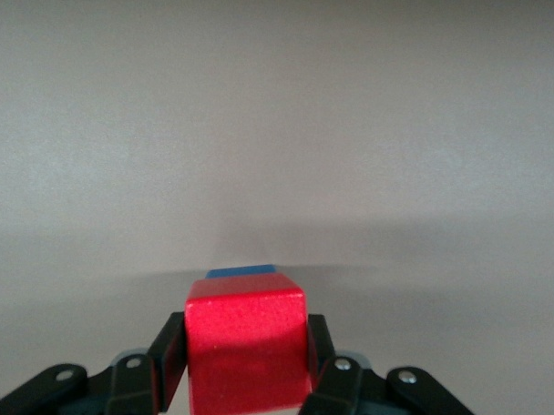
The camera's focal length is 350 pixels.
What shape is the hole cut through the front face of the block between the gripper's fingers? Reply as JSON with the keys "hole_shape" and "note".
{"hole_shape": null, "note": "The front face of the block is solid, with no hole in it."}

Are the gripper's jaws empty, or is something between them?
They aren't empty, as a block is between them.

How far from point x=420, y=145 is the red block at x=245, y=354? Report lengths in centimeters. Round it. Just the number.
20

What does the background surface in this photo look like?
It is a plain, smooth, pale grey surface with soft shadows on it.

What's the distance from my viewpoint to point x=99, y=21? Report lengths in centimeters. Round it. Just the number.
24

